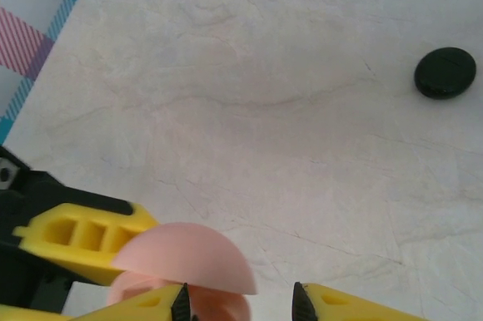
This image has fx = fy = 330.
Operator: In which lateral direction, left or right, does the round black puck at (445, 72) sit relative to the gripper? Tell me briefly.
Robot: Hmm, right.
Operator: The round black puck at (445, 72): how far in front of the fingers, along the direction the hand points? [cm] Tell me briefly.
Robot: 24.2 centimetres or so.
